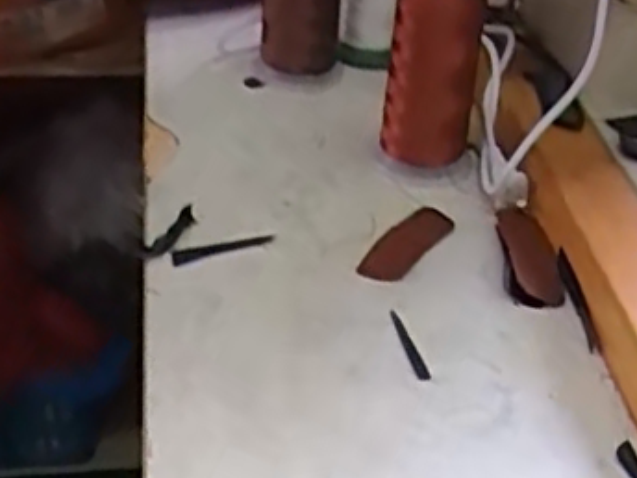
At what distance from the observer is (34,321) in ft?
4.076

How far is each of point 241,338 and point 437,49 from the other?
0.187 metres

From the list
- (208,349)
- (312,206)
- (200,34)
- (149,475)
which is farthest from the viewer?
(200,34)

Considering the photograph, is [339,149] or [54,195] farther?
[54,195]

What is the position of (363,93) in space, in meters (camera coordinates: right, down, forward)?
(0.030, -0.096, 0.703)

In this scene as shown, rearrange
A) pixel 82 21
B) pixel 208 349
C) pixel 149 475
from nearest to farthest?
pixel 149 475
pixel 208 349
pixel 82 21

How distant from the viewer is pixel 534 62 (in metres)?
0.671

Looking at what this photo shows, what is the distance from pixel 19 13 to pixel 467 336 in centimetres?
76.6

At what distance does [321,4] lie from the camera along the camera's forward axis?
2.221 feet

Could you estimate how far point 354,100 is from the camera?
2.256 feet

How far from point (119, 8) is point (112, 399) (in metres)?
0.456

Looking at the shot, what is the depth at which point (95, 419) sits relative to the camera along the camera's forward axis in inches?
49.36

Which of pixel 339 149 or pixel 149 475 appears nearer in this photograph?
pixel 149 475

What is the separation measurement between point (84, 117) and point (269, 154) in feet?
2.225

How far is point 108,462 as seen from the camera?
1329 mm

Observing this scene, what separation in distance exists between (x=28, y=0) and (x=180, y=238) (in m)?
0.647

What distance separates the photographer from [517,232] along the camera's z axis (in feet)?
1.843

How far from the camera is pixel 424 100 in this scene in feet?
1.928

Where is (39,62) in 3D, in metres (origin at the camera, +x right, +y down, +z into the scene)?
(-0.283, -0.180, 1.106)

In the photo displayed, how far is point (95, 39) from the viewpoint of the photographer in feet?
3.460

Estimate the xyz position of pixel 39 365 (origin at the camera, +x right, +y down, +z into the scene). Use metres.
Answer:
(-0.318, 0.145, 1.253)

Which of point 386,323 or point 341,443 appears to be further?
point 386,323

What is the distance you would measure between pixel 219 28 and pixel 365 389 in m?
0.330
